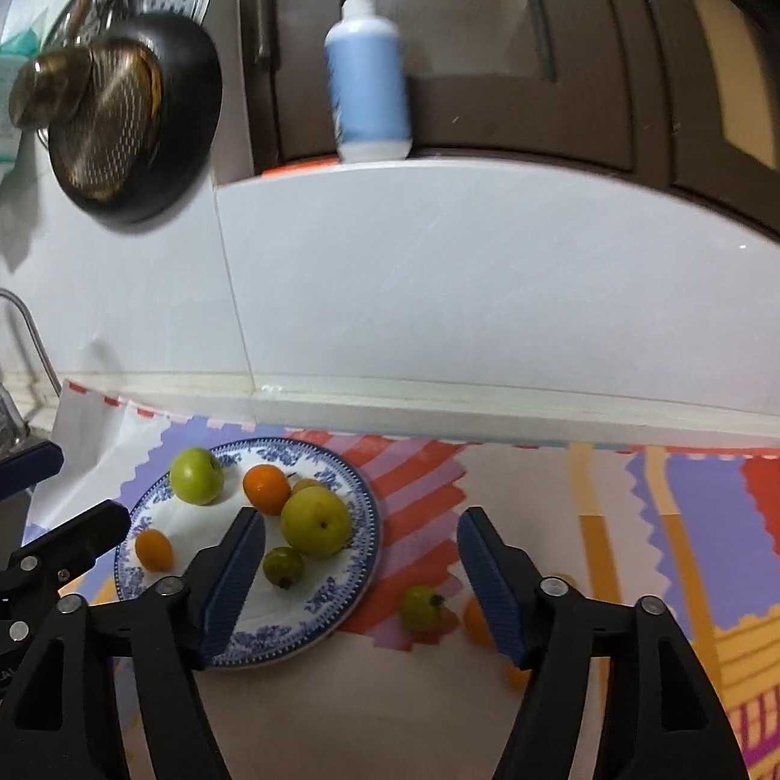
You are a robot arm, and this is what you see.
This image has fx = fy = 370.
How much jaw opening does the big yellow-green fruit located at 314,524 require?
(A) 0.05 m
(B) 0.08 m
(A)
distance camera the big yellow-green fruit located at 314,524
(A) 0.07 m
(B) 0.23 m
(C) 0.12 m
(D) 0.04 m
(B)
